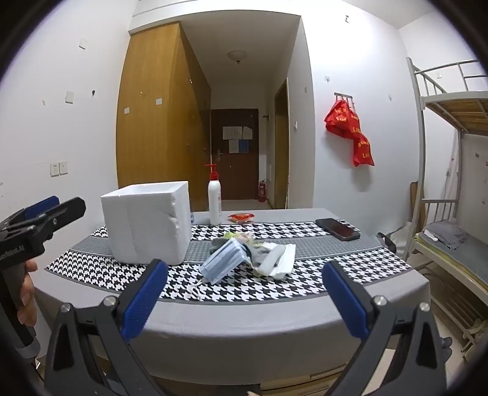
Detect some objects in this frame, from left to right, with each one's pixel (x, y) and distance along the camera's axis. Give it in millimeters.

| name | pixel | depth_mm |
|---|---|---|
| white foam box | [145, 223] | 339 |
| wooden wardrobe | [163, 132] | 1456 |
| white pump bottle | [214, 187] | 585 |
| blue face mask | [232, 253] | 317 |
| white ceiling lamp | [237, 55] | 2081 |
| brown door | [238, 173] | 4108 |
| red snack packet | [239, 218] | 628 |
| red fire extinguisher | [262, 197] | 4038 |
| brown door | [281, 119] | 2760 |
| red plastic bag | [337, 121] | 1254 |
| black smartphone | [341, 231] | 507 |
| red plastic bag | [355, 132] | 1280 |
| red plastic bag | [362, 154] | 1358 |
| houndstooth table runner | [374, 263] | 342 |

